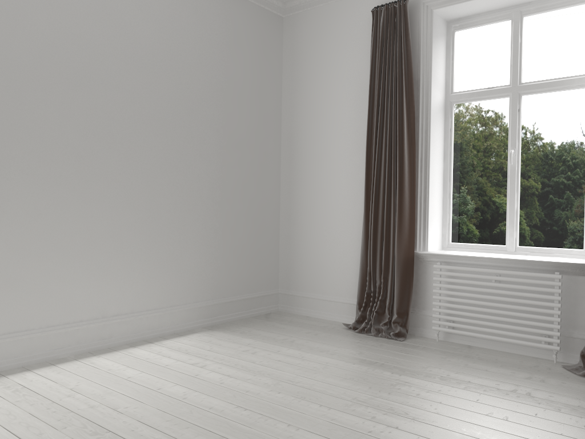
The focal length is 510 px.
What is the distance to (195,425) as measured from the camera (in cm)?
231

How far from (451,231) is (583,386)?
1.65 meters

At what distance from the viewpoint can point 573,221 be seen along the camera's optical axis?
3710 millimetres

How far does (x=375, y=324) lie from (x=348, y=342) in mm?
367

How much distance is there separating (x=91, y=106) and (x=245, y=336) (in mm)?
2029

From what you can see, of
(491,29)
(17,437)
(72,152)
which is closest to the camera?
(17,437)

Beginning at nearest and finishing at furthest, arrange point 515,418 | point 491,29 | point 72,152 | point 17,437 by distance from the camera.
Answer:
point 17,437 < point 515,418 < point 72,152 < point 491,29

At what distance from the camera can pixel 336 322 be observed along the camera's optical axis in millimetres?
4536

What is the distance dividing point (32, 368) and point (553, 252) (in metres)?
3.65

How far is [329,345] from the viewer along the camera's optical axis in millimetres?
3732

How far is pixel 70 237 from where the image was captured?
3354mm

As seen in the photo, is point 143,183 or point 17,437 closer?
point 17,437

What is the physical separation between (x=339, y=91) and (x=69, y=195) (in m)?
2.46

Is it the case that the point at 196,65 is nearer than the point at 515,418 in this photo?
No

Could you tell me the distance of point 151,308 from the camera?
3.87m

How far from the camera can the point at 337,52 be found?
15.0 ft

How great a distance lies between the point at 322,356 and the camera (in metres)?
3.45

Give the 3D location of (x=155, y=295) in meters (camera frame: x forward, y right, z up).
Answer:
(3.89, -1.05, -0.59)

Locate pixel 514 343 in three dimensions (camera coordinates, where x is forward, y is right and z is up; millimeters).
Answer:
(3526, 1545, -861)

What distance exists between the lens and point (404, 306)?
4.01 meters

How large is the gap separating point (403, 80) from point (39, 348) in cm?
327

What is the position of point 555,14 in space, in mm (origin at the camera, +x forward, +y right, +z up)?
(3785, 1961, 1535)
